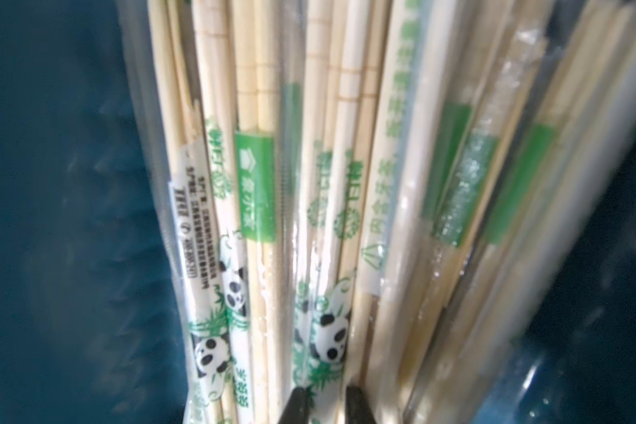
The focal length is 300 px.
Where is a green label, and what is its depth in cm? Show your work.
Location: (255, 148)
Edges: (254, 134), (258, 241)
Size in pixels = sqrt((258 - 254)^2 + (241 - 134)^2) = 107 px
Physical size: about 2.6 cm
Distance from the camera = focal length * physical size / size in pixels = 300 * 2.6 / 107 = 7.3 cm
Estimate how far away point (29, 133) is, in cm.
7.5
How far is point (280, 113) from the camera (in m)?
0.071
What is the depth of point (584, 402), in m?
0.076
